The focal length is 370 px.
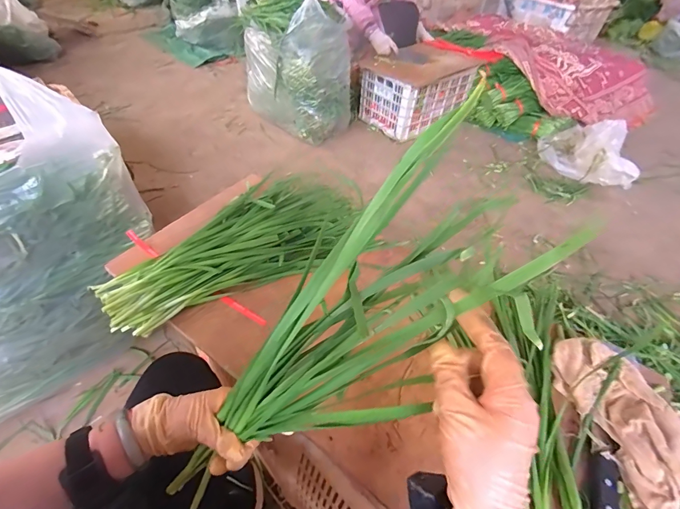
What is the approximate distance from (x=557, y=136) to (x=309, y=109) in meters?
1.179

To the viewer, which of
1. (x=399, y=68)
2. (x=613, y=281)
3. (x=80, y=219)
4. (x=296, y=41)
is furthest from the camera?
(x=399, y=68)

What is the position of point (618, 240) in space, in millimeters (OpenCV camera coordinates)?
(1048, -52, 1462)

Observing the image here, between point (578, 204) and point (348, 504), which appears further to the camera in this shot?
point (578, 204)

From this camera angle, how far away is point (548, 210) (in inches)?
62.28

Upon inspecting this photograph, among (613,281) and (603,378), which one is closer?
(603,378)

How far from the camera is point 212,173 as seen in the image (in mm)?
1657

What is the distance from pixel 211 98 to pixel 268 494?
2043 millimetres

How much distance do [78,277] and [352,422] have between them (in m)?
0.741

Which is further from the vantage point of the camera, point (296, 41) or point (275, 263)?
point (296, 41)

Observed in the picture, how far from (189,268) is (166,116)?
173.3 cm

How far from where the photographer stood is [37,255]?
711 mm

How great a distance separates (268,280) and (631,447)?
0.569 m

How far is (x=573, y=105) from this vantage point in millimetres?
1937

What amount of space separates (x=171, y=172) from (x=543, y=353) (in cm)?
155.5

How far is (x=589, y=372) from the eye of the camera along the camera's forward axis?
0.555m

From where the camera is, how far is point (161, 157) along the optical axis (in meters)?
1.641

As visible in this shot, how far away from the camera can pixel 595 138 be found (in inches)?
67.02

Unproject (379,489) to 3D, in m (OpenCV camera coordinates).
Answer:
(0.049, 0.296, 0.465)

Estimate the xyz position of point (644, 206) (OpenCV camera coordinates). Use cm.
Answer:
(126.1, -19.9, 161.8)

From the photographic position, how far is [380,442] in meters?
0.493

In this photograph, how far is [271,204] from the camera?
0.752 meters

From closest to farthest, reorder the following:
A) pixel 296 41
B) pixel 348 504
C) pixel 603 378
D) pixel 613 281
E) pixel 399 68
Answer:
pixel 348 504, pixel 603 378, pixel 613 281, pixel 296 41, pixel 399 68
